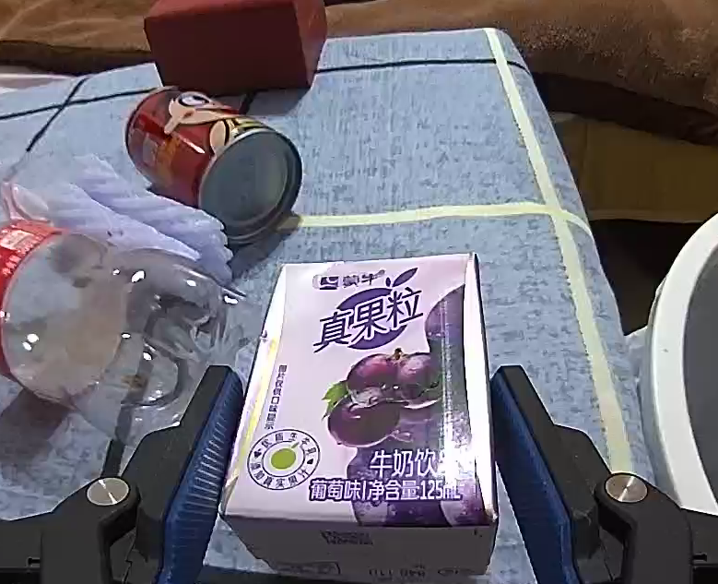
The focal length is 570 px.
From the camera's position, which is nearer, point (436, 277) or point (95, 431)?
point (436, 277)

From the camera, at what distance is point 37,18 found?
0.608m

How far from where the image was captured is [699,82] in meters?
0.490

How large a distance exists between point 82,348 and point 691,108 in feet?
1.939

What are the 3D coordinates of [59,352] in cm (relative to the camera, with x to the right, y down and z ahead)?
(-9.4, 2.1, 16.2)

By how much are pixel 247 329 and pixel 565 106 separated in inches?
17.86

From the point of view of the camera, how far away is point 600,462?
0.085 m

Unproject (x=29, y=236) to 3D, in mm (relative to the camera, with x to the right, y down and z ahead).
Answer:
(-113, -17, 171)

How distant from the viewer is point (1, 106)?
0.407 m

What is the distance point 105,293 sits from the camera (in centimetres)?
17.4

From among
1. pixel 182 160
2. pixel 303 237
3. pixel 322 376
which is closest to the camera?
pixel 322 376

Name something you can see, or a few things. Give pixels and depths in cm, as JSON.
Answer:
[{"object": "purple milk carton", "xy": [372, 414], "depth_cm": 10.6}]

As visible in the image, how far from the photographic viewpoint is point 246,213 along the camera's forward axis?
0.233m

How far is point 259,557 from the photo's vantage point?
4.27 inches

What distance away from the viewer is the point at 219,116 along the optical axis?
0.225 meters

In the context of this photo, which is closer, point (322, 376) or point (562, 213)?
point (322, 376)

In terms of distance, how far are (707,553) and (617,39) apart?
55.5 cm

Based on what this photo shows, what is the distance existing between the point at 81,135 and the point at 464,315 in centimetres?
32.2
